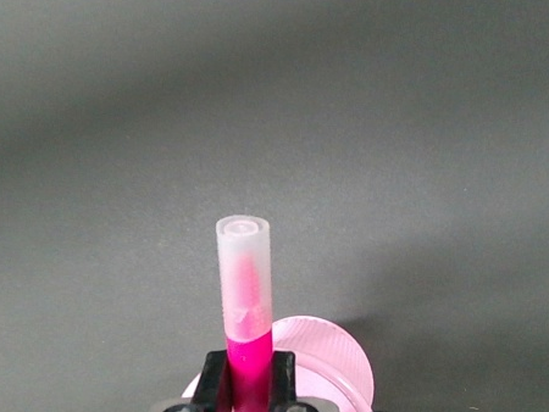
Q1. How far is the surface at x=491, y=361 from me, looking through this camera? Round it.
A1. Approx. 26cm.

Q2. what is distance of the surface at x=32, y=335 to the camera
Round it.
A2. Approx. 32cm.

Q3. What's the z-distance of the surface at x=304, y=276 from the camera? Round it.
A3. Approx. 28cm.

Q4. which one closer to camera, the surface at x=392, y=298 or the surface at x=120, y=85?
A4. The surface at x=392, y=298.

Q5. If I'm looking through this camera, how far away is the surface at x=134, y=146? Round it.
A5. Approx. 31cm.

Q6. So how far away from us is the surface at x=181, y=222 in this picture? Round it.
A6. Approx. 30cm.

